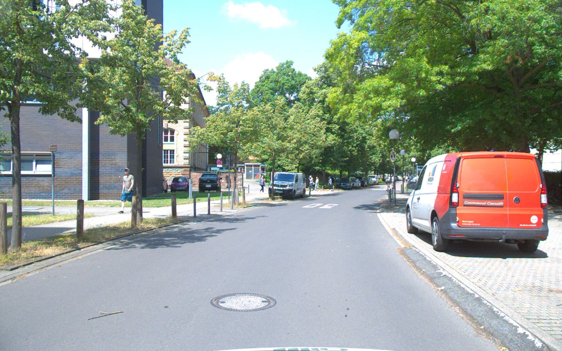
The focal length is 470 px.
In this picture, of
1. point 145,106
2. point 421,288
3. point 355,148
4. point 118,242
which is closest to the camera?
point 421,288

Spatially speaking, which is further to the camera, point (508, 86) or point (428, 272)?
point (508, 86)

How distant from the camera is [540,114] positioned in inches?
762

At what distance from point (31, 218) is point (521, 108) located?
19.1m

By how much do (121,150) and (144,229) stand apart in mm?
15533

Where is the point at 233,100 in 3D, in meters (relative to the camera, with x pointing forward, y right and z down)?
(23.98, -2.65, -3.48)

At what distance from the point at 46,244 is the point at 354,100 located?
47.8ft

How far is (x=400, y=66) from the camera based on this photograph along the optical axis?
18132mm

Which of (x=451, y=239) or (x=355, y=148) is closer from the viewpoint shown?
(x=451, y=239)

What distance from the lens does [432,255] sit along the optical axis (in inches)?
328

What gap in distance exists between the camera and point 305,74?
6616 centimetres

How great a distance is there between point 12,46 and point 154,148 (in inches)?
1091

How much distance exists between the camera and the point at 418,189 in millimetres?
11126

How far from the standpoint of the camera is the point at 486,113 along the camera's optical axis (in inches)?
760

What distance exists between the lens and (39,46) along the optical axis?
8.73m

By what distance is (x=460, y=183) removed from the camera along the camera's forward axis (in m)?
8.11

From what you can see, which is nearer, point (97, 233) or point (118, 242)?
point (118, 242)

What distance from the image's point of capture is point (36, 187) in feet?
87.7

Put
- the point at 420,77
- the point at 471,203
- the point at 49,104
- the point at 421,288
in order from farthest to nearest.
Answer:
the point at 420,77
the point at 49,104
the point at 471,203
the point at 421,288

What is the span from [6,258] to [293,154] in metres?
29.9

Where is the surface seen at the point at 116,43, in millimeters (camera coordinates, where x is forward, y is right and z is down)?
(8662, -3108, -2252)

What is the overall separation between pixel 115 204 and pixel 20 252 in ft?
52.2

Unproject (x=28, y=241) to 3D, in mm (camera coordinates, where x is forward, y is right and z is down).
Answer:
(10748, -5852, 1486)
